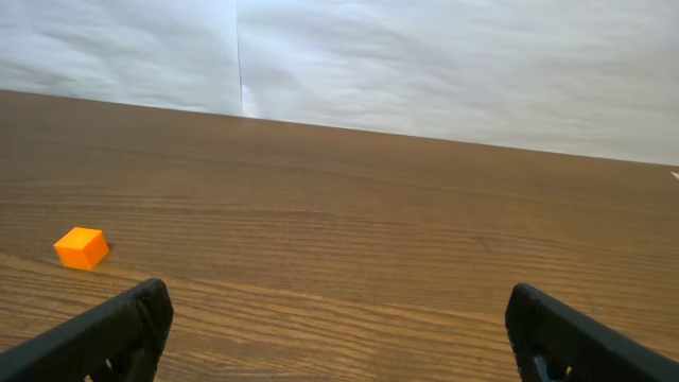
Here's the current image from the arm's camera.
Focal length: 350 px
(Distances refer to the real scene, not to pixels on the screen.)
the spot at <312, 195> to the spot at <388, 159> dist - 0.160 m
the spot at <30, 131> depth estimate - 0.535 m
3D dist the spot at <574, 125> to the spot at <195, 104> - 0.672 m
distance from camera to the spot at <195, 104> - 0.643 m
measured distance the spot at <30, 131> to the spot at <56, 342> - 0.644 m
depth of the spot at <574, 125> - 0.589 m
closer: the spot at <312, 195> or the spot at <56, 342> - The spot at <56, 342>
